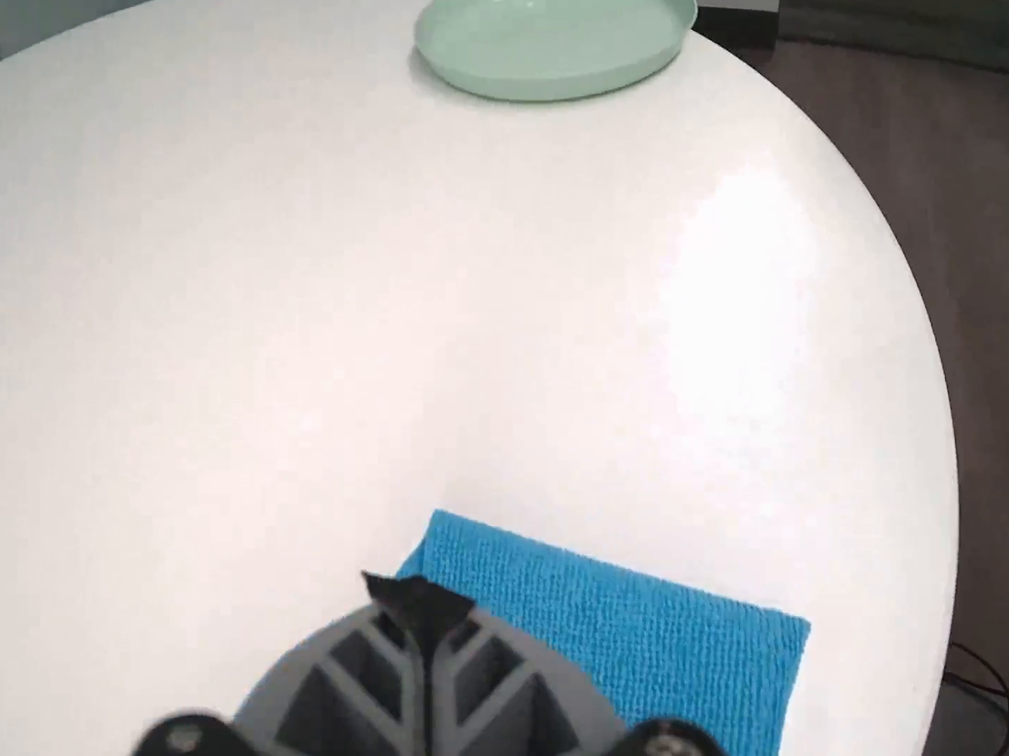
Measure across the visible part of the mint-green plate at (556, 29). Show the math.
True size: about 18.2 cm
Opposite edges: (416, 44), (694, 16)
Apparent size = sqrt((694 - 416)^2 + (44 - 16)^2) = 279 px
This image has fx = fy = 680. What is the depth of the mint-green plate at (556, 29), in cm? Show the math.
Depth = focal length * true size / apparent size = 680 * 18.2 / 279 = 44.4 cm
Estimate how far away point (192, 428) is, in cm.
29.2
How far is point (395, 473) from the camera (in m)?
0.26
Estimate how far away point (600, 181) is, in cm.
34.5
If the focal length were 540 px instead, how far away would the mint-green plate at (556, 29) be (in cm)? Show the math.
Depth = focal length * true size / apparent size = 540 * 18.2 / 279 = 35.2 cm
